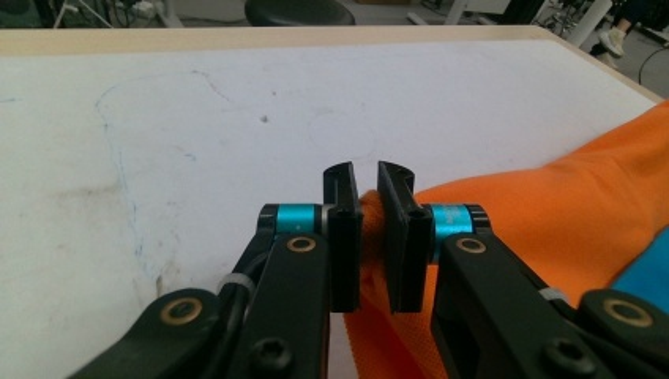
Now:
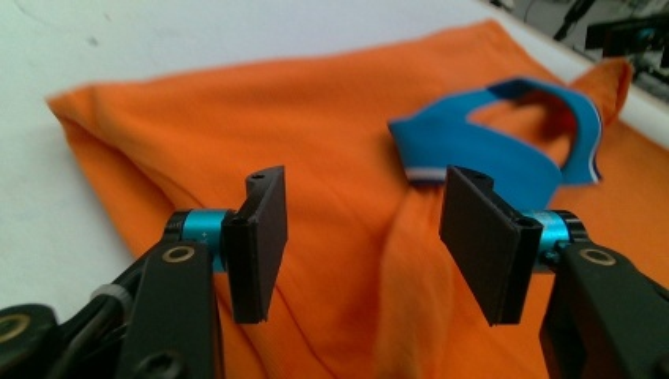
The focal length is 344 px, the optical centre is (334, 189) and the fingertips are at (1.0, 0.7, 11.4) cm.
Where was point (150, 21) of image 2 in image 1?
[307, 97]
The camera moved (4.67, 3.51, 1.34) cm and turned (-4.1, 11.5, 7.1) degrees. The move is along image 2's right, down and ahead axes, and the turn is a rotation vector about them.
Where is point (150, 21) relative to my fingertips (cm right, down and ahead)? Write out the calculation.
Match in image 1: (307, 97)
Lens distortion: small
With the camera's turn undone = (307, 97) rotated by (4.1, -11.5, -7.1) degrees = (220, 74)
Shift in x = 220 − 150 = 70 px
Pixels from centre = 220 − 334 = -114 px
Depth = (focal length × move right − pixels from centre × move ahead) ÷ shift = (344 × 4.67 − (-114) × 1.34) ÷ 70 = (1606.48 − (-152.76)) ÷ 70 = 1759.24 ÷ 70 = 25.1 cm
Right of the camera ≈ -13.6 cm
Down from the camera ≈ -12.4 cm
From the fingertips = (right, down, depth) − fingertips = (-13.6, -12.4, 25.1) − (1.0, 0.7, 11.4) = (-14.6, -13.1, 13.7) cm
If I closed now, would that point be between the fingertips? no
